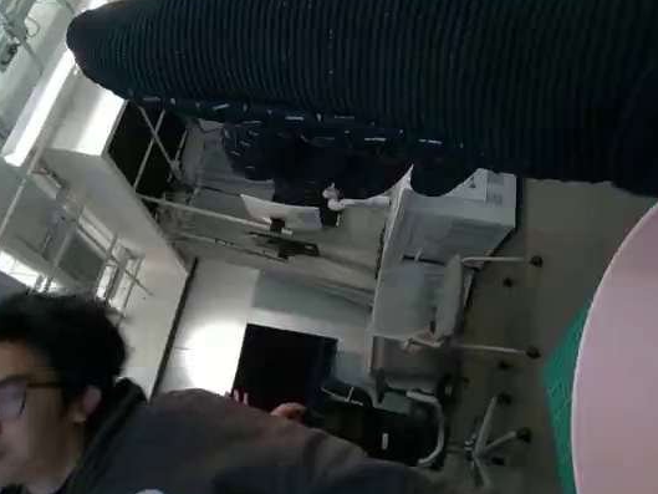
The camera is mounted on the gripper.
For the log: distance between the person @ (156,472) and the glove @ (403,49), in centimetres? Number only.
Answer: 57.5
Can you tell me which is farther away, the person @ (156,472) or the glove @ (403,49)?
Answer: person
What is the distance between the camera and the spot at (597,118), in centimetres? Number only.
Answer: 6.3
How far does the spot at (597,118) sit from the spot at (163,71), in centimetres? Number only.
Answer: 6.5
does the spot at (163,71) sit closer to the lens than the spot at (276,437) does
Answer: Yes
